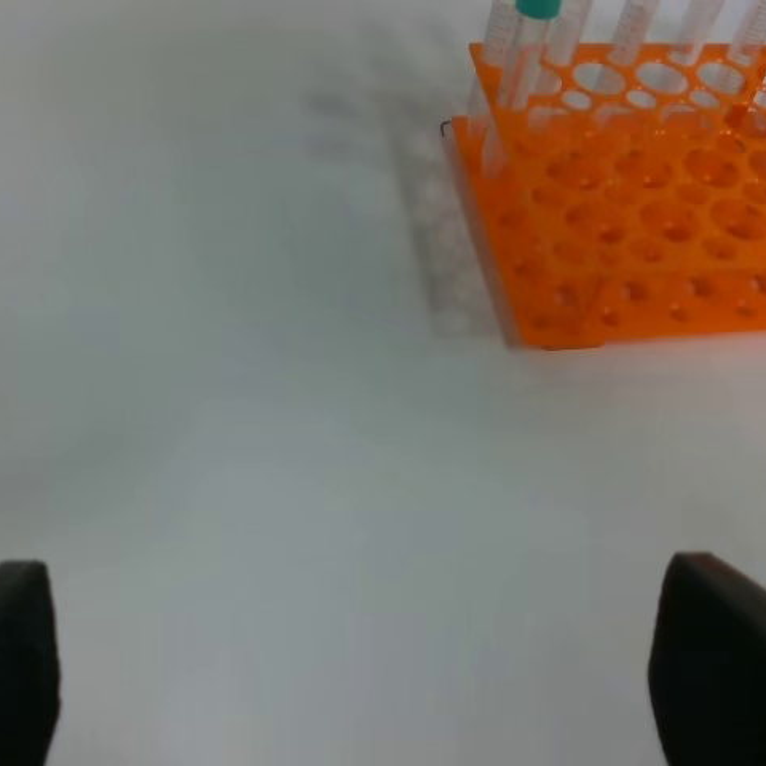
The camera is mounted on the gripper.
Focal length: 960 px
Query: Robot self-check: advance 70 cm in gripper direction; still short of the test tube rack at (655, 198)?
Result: No.
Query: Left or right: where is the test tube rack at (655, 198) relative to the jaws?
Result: right
